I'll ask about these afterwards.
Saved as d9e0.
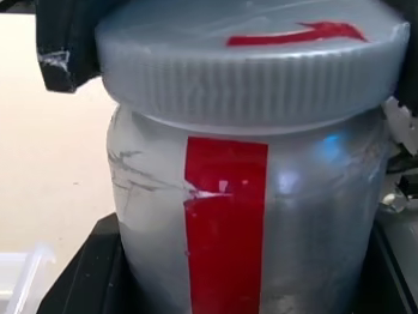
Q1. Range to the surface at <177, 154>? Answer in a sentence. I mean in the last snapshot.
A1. Its depth is about 7.9 centimetres.

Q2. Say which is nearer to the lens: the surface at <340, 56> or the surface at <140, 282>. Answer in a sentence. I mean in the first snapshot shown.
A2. I'd say the surface at <340, 56>.

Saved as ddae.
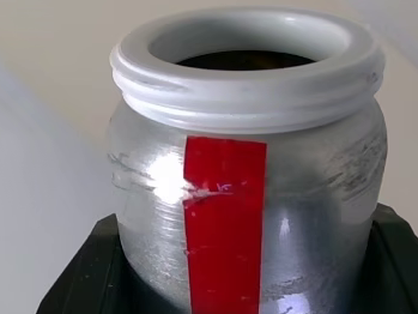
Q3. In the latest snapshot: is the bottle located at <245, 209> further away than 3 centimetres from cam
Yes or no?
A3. yes

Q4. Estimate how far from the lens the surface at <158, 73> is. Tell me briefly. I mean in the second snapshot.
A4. 7.1 centimetres.

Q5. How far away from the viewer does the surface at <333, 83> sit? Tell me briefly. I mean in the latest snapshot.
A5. Somewhere near 6.8 centimetres.

